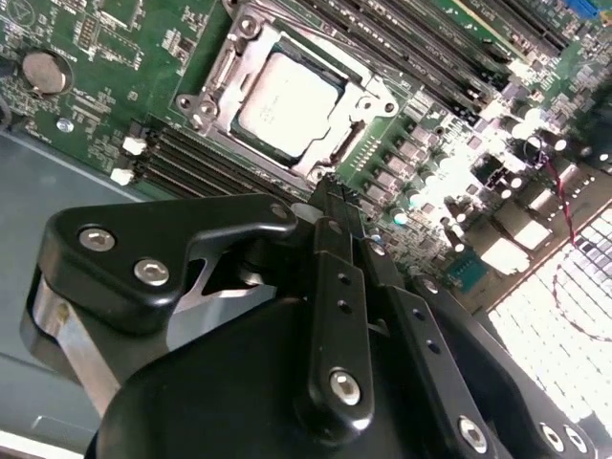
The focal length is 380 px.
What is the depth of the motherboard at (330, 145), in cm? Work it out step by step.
Actual span ≈ 30.1 cm
Edge pixels: (51, 145), (591, 145)
Span in pixels = 591 - 51 = 540 px
Distance = focal length × actual span / span in pixels = 380 × 30.1 / 540 = 21.2 cm
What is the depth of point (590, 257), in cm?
18.9
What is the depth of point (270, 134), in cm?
20.3
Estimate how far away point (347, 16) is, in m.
0.18
